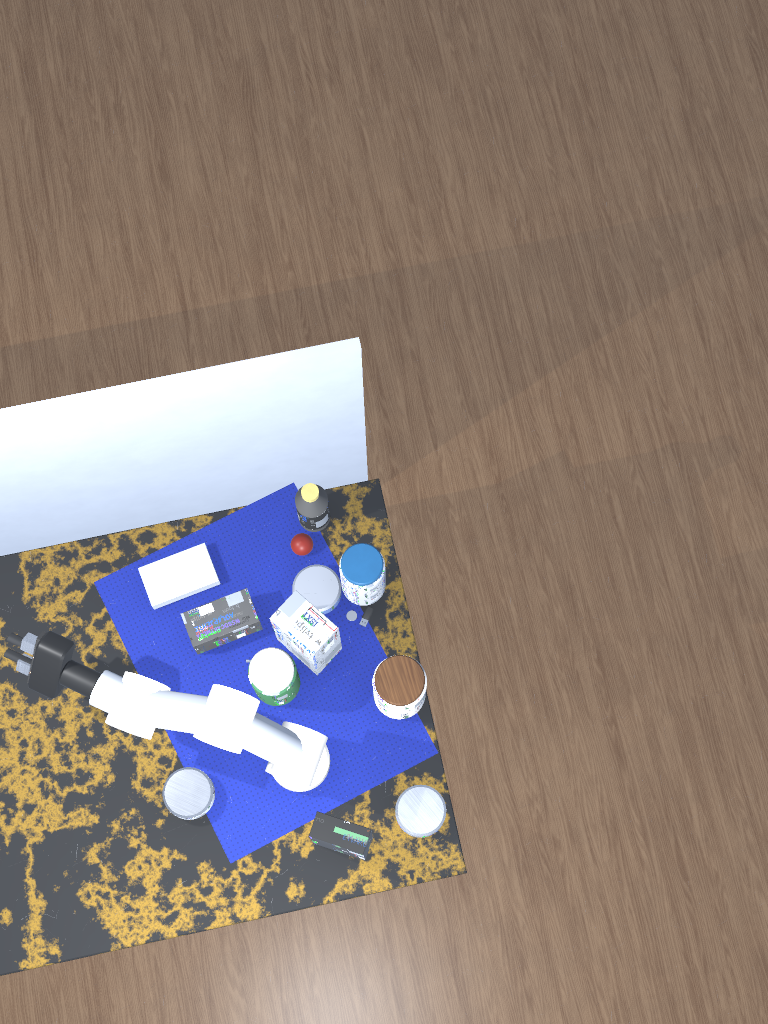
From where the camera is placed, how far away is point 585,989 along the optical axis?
3.18m

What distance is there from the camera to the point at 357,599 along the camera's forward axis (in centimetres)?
262.0

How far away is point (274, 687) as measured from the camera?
2.49 metres

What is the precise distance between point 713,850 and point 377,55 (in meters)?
2.07

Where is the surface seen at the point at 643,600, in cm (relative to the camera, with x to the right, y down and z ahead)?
(58.1, 19.8, 341.0)

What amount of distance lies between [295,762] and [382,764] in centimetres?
19.8

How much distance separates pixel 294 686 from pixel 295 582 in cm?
19.6

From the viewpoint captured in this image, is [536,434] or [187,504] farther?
[536,434]

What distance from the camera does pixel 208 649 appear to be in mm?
2638

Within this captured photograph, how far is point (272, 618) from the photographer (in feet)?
8.13

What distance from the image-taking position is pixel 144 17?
3832 millimetres

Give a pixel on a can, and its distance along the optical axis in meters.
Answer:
(188,793), 2.544 meters

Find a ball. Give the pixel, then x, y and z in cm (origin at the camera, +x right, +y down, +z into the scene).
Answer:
(301, 544), at (-14.4, 5.7, 265.8)

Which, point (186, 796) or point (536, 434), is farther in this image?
point (536, 434)

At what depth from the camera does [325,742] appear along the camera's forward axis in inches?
98.27

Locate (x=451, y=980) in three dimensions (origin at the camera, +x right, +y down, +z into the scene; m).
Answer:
(0.141, 0.980, 3.186)

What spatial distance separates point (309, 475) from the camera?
325.5 cm

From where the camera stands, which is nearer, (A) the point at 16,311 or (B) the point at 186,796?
(B) the point at 186,796

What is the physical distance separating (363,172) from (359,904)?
172.7cm
